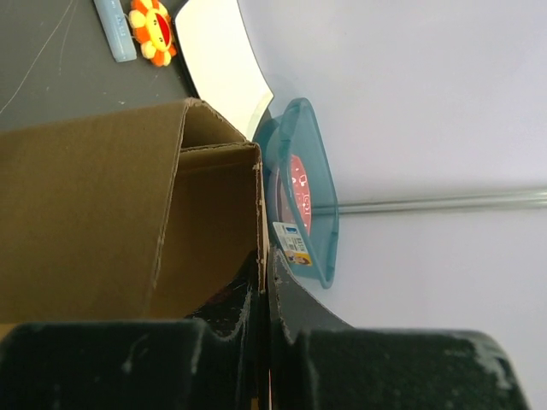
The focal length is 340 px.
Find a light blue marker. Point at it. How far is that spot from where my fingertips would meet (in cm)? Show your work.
Where the fingertips would meet: at (264, 253), depth ≈ 14.9 cm
Light blue marker: at (116, 32), depth ≈ 29.2 cm
Forward = object depth - fingertip depth = 29.2 - 14.9 = 14.3 cm
Right of the fingertips ≈ -13.4 cm
Down from the fingertips ≈ -17.5 cm
Straight-line distance = √(forward² + right² + down²) = √(14.3² + (-13.4)² + (-17.5)²) = 26.3 cm
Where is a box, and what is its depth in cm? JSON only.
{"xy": [132, 209], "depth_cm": 9.5}
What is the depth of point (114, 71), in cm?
30.2
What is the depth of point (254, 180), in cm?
15.2
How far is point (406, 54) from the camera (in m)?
0.56
